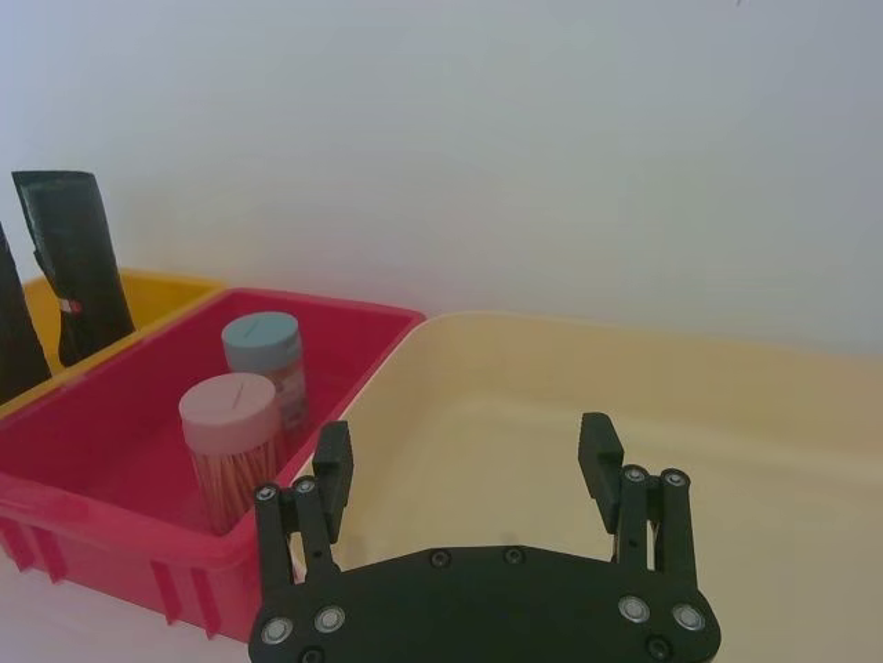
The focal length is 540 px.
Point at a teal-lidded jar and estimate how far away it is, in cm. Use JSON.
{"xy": [262, 341], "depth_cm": 34.4}
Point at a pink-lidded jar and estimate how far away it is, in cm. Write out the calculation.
Location: (231, 421)
Endpoints: (194, 459), (283, 443)
Span in the image = sqrt((283 - 194)^2 + (459 - 443)^2) = 90 px
Real span: about 4.5 cm
Depth = focal length * real span / span in the image = 540 * 4.5 / 90 = 27.0 cm
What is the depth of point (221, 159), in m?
0.46
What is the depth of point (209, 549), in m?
0.22
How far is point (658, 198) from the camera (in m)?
0.36
